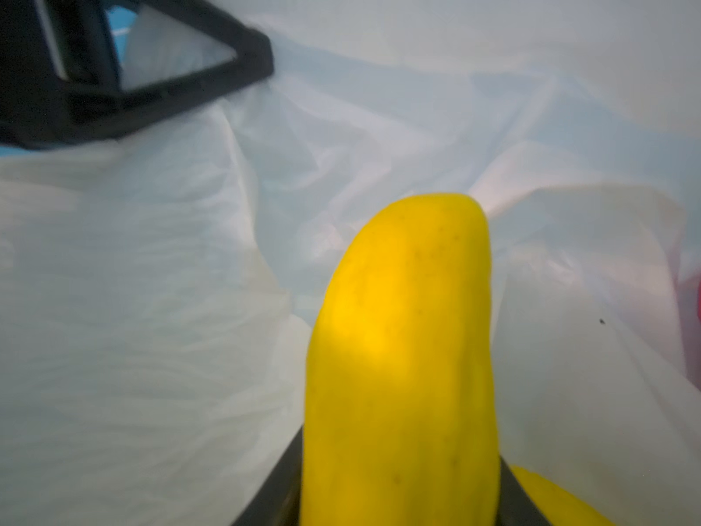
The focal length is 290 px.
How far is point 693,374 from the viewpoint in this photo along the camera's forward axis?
5.02 inches

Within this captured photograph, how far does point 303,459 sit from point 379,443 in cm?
2.1

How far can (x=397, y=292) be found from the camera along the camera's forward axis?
6.3 cm

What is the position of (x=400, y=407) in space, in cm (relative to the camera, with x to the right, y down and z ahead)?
(1.1, 2.8, 6.1)

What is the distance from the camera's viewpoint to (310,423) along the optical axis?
0.233 feet

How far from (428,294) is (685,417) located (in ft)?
0.536

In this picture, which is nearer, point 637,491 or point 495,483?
point 495,483

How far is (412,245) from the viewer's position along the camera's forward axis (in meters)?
0.064

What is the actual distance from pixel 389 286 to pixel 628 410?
0.160m

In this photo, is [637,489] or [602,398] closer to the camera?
[637,489]

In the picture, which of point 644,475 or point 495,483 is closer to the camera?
point 495,483

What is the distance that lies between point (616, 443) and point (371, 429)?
148 mm

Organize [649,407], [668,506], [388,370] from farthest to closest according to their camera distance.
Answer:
[649,407] > [668,506] > [388,370]

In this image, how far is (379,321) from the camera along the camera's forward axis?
0.206 ft

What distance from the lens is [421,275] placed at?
0.063 m

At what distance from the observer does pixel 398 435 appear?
0.061 meters

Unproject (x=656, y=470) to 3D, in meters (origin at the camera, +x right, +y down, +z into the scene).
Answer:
(0.135, 0.086, 0.116)

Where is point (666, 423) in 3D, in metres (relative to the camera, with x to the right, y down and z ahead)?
(0.149, 0.072, 0.123)

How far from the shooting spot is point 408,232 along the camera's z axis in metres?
0.066

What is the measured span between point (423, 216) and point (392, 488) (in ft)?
0.177

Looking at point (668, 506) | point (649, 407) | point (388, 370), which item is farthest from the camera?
point (649, 407)

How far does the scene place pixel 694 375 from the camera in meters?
0.127
